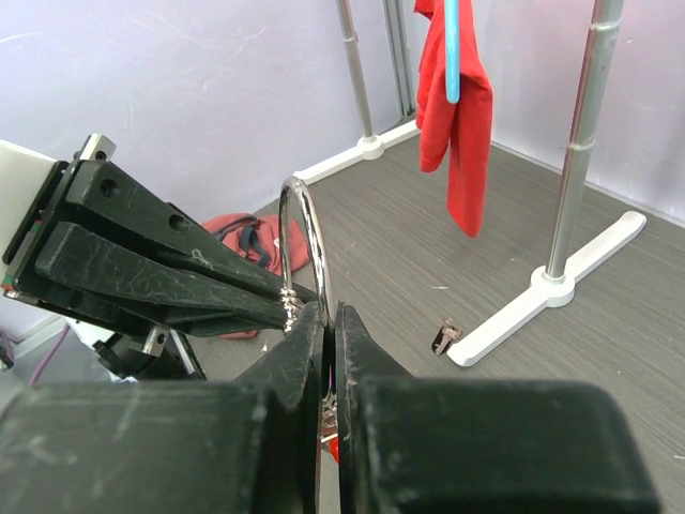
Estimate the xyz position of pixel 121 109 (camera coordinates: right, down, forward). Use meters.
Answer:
(-0.374, -0.264, 0.724)

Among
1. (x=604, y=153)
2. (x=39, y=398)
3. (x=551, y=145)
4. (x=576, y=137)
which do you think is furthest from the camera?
(x=551, y=145)

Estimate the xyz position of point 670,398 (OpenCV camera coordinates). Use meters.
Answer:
(0.383, 0.157, 0.477)

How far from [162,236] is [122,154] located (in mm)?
684

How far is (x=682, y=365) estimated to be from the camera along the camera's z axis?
0.497 m

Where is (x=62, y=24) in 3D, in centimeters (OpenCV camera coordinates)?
(-41.2, -35.7, 62.5)

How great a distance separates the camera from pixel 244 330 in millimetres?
232

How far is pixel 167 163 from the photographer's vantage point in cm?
81.4

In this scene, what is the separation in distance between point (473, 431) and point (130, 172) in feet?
2.866

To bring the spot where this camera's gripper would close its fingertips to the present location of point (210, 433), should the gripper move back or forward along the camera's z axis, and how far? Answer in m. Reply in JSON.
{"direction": "back", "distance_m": 0.113}

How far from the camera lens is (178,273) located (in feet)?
0.621

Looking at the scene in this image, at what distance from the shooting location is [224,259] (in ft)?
0.656

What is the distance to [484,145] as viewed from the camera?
1.431 ft

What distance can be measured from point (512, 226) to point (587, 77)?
1.184 ft

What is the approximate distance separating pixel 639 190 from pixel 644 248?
0.118 meters

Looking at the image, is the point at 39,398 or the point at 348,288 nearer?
the point at 39,398

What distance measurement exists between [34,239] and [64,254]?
18mm

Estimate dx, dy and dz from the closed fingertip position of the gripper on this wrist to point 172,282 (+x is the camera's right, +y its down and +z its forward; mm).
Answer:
(-71, -9, 38)

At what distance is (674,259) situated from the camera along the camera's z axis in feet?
1.931

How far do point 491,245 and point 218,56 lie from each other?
589 mm

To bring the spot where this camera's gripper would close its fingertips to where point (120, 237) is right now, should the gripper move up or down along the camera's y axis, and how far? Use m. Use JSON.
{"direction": "up", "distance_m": 0.029}

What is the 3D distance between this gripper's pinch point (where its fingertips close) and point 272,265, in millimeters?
593

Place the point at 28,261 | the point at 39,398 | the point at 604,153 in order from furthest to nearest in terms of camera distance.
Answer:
the point at 604,153 → the point at 28,261 → the point at 39,398

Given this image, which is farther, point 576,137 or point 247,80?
point 247,80

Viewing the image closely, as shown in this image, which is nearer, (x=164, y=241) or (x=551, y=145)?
(x=164, y=241)

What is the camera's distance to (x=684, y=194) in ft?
2.033

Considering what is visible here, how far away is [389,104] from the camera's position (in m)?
1.031
